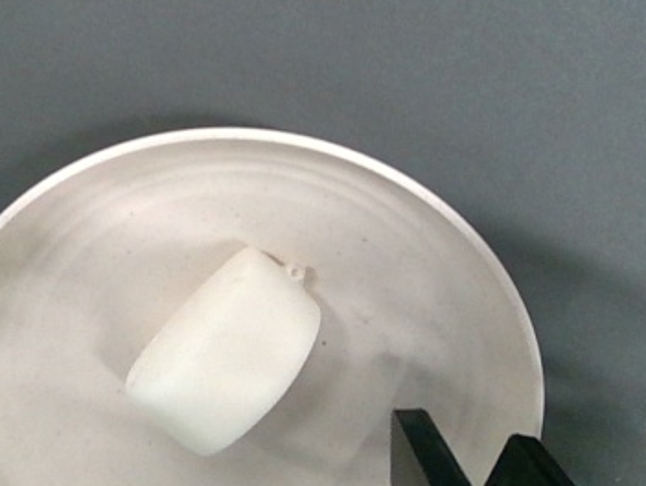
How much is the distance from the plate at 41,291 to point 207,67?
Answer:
3.5 inches.
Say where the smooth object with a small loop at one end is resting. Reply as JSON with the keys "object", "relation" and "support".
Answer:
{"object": "smooth white object with a small loop", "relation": "on", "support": "plate"}
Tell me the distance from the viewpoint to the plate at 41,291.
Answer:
8.8 inches.
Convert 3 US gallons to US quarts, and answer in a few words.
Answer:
12 US quarts
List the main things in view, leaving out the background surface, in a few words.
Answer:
Plate, white object with loop, black gripper fingers
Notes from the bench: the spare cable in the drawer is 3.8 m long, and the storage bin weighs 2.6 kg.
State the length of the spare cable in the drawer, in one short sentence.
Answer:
The spare cable is 3.8 m long.
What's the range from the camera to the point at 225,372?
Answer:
8.7 inches.
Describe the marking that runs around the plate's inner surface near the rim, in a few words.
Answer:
Faint concentric rings
